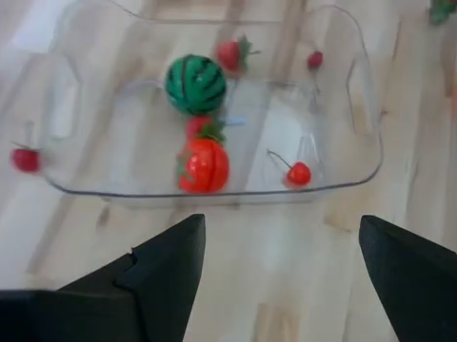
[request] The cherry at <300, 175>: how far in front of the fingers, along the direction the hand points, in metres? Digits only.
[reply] 0.202
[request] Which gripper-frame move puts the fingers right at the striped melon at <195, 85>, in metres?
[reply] left 0.068, up 0.035, forward 0.208
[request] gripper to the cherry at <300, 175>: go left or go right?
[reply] right
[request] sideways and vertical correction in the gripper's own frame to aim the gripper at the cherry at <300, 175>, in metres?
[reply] right 0.035, down 0.055
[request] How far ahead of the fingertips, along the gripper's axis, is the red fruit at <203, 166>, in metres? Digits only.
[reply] 0.165
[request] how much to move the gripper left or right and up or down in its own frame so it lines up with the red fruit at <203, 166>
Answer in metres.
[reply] left 0.058, down 0.033
